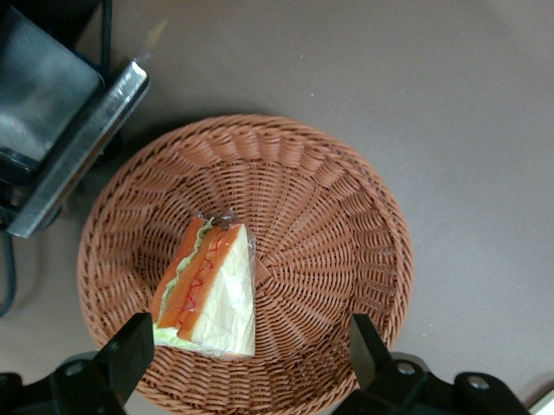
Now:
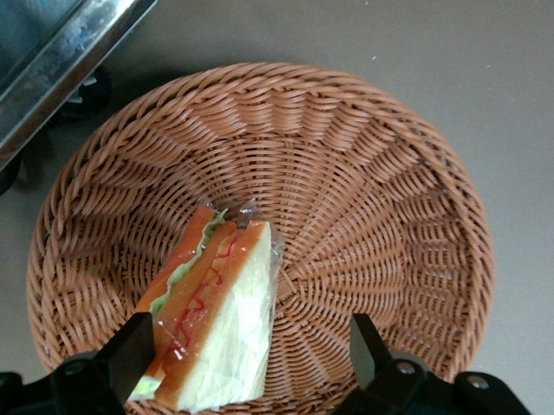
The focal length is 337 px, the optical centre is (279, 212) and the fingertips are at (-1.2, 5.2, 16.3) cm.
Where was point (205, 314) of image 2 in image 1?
[204, 287]
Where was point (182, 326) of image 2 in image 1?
[189, 295]
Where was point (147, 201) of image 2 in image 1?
[155, 217]
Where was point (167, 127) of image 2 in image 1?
[163, 166]
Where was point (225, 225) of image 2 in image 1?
[213, 229]
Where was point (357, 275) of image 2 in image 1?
[315, 259]
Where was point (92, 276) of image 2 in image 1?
[120, 275]
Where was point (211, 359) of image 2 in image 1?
[210, 314]
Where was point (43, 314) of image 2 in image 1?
[91, 303]
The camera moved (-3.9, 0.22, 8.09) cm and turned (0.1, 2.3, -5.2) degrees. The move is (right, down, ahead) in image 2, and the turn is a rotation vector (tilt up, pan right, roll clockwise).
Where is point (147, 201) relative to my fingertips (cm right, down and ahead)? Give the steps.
Same point in image 1: (155, 217)
Lens distortion: small
Corrected for the turn = (155, 217) rotated by (-0.1, -2.3, 5.2) degrees = (139, 206)
Shift in x = 139 - 147 = -8 px, too small to triangulate
Estimated depth ~ 23.3 cm
Right of the camera = (x - centre x) * depth / focal length = (147 - 279) * 23.3 / 337 = -9.1 cm
Down from the camera = (y - centre y) * depth / focal length = (201 - 212) * 23.3 / 337 = -0.8 cm
Offset = (right, down, depth) - fingertips = (-9.1, -0.8, 23.3) - (-1.2, 5.2, 16.3) = (-7.9, -6.0, 7.0) cm
If I closed now, would that point be between the fingertips? no
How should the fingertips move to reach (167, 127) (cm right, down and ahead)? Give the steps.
Same point in image 1: (163, 166)
Lens distortion: small
Corrected for the turn = (163, 166) rotated by (-0.1, -2.3, 5.2) degrees = (152, 155)
Shift in y = 155 - 127 = 28 px
Pixels from centre = 155 - 212 = -57 px
Depth = (focal length * move down - pixels from centre * move ahead) / shift = (337 * 0.22 - (-57) * 8.09) / 28 = (74.14 - (-461.13)) / 28 = 535.27 / 28 = 19.1 cm
Right of the camera = (x - centre x) * depth / focal length = (167 - 279) * 19.1 / 337 = -6.3 cm
Down from the camera = (y - centre y) * depth / focal length = (127 - 212) * 19.1 / 337 = -4.8 cm
Offset = (right, down, depth) - fingertips = (-6.3, -4.8, 19.1) - (-1.2, 5.2, 16.3) = (-5.1, -10.0, 2.8) cm
If I closed now, would that point be between the fingertips? no
